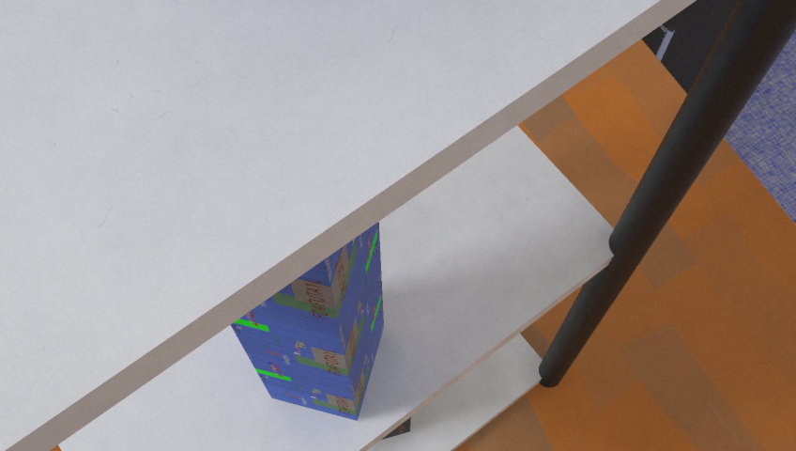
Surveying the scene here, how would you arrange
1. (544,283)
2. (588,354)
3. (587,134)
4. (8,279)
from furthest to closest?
(587,134) > (588,354) > (544,283) > (8,279)

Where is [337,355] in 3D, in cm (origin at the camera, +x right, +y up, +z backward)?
(-2.0, -4.3, -30.6)

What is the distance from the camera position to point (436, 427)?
2.091ft

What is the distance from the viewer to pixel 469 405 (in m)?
0.643

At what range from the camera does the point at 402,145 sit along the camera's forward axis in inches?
7.38

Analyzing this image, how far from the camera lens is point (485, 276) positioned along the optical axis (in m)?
0.429

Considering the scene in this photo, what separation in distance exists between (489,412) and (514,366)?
0.126 feet

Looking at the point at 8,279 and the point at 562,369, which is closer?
the point at 8,279

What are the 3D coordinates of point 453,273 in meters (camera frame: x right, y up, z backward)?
(0.026, -0.023, -0.429)

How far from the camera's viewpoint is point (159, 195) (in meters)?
0.183

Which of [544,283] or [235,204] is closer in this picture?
[235,204]

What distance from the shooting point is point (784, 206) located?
5.358ft

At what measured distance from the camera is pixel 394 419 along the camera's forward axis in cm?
40.2

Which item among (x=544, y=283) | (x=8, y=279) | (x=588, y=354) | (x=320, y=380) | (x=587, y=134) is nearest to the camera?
(x=8, y=279)

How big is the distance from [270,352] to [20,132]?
15.6cm

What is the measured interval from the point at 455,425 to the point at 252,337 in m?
0.351

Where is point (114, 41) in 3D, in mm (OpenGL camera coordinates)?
(-61, 40, -197)

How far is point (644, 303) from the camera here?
2.256ft

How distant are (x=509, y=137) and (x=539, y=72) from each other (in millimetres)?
266

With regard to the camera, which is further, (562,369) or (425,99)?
(562,369)

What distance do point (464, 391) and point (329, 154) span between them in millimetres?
483

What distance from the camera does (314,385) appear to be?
35.8 centimetres

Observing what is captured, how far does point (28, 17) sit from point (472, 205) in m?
0.273
